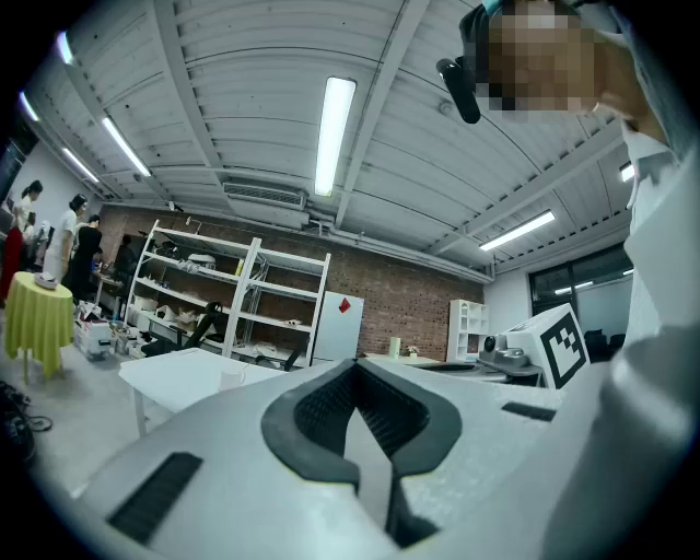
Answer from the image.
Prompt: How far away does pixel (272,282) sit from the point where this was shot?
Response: Its depth is about 98.5 inches.

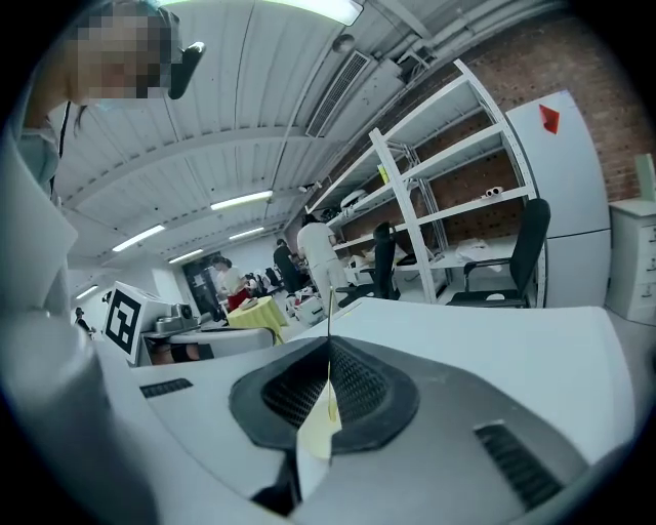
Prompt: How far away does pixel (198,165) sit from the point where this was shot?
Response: Its depth is about 66.0 inches.

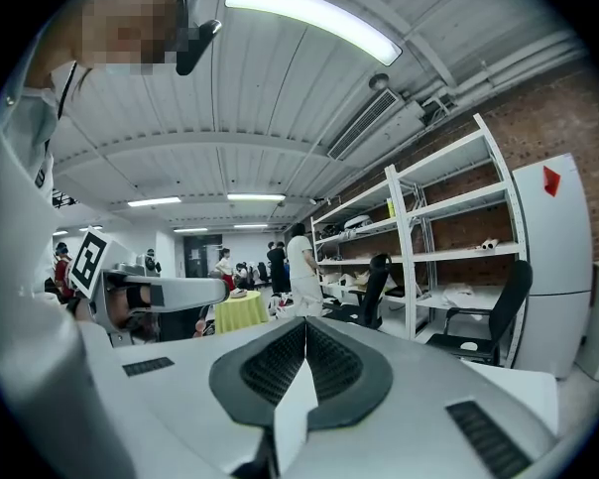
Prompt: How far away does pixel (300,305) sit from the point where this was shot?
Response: Its depth is about 83.1 inches.

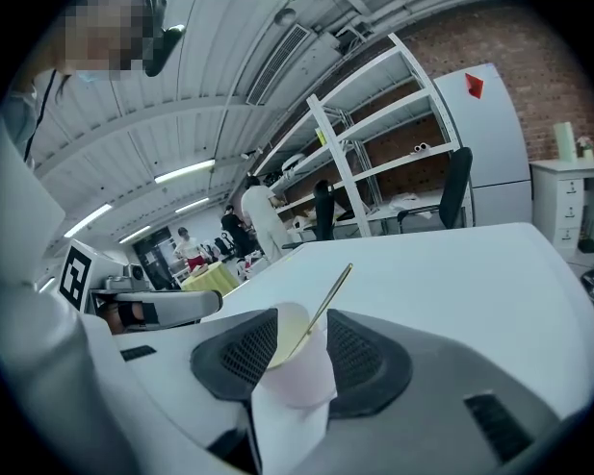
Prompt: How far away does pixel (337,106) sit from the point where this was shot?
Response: Its depth is about 49.2 inches.

